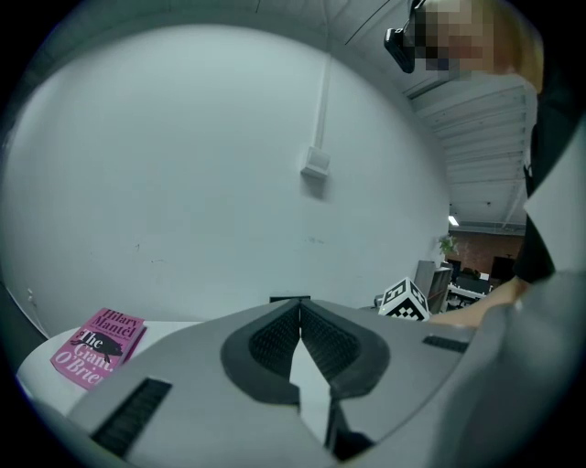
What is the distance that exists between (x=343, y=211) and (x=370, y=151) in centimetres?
36.4

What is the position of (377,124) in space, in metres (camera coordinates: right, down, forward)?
(0.471, -0.612, 0.591)

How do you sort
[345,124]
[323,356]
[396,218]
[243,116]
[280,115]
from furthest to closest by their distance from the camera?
[396,218], [345,124], [280,115], [243,116], [323,356]

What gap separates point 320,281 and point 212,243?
393 mm

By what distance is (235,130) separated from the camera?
1.197 ft

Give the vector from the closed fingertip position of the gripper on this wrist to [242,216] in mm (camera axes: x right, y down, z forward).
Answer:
(-163, -104, 287)

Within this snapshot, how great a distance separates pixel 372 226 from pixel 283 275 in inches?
17.92

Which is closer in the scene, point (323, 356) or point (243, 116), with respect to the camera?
point (323, 356)

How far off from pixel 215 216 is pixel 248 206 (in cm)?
10.2

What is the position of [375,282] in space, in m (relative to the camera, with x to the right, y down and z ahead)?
(0.421, 0.259, 0.631)

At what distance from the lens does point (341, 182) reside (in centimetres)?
51.3

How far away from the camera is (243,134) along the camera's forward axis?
0.375 metres

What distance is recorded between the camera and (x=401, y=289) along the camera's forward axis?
19.6 cm

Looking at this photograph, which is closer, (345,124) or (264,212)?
(264,212)

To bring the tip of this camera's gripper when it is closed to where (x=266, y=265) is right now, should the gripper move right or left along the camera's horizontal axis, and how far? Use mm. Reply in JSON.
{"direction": "left", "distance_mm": 95}

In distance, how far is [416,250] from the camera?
0.792m

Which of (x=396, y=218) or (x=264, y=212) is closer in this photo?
(x=264, y=212)

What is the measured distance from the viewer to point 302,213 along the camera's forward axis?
464 mm

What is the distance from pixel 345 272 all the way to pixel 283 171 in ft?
1.519

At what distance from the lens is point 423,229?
825mm

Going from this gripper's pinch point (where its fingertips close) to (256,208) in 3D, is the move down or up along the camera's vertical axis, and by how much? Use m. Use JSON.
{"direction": "up", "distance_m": 0.127}

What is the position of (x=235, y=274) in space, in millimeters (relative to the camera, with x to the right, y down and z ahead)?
(-180, 129, 399)

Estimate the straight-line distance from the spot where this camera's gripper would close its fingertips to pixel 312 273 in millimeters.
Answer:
398

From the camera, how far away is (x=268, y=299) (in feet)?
1.435

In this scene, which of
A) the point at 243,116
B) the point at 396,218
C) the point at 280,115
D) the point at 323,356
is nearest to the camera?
the point at 323,356

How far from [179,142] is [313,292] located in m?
0.690

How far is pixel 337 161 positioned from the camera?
1.647ft
